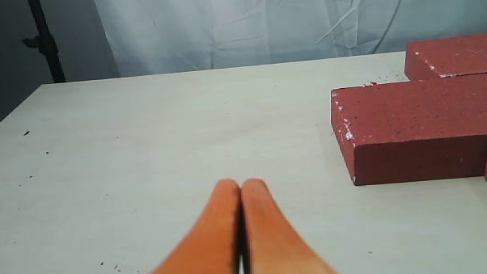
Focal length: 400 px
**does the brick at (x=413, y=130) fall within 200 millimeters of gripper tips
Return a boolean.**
false

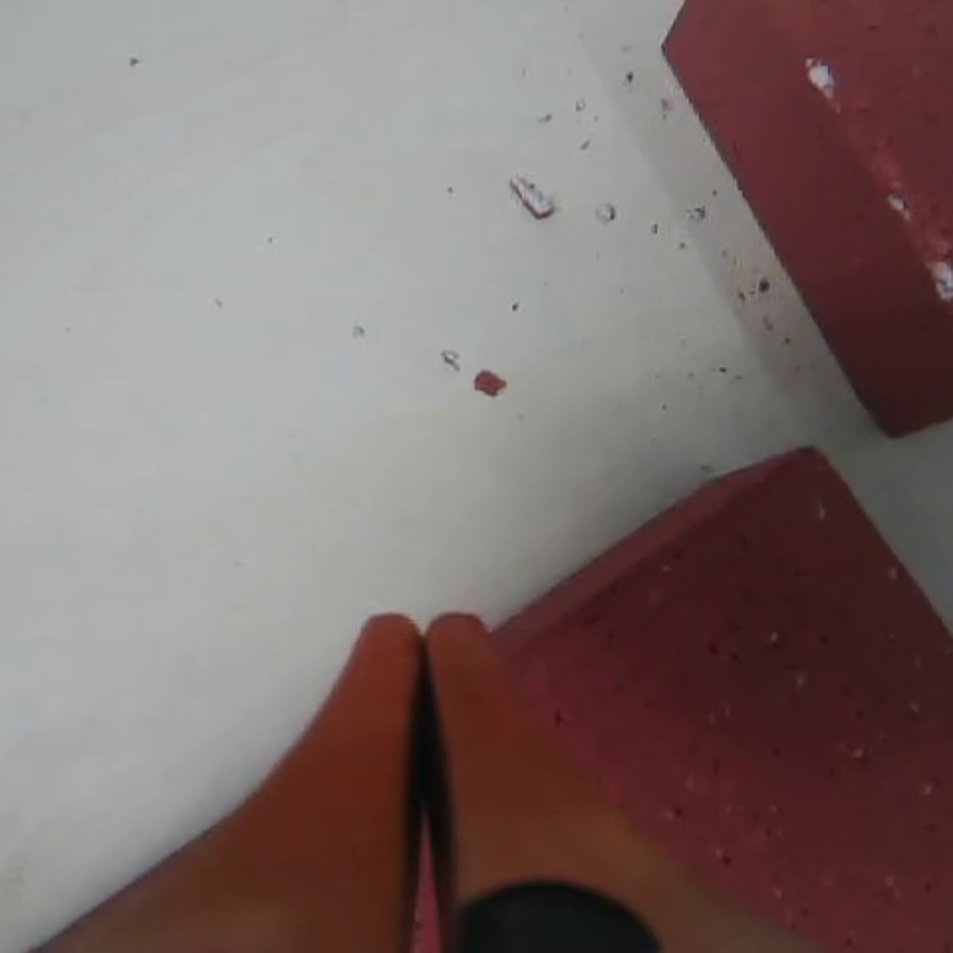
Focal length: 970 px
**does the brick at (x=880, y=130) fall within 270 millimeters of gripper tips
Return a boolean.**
true

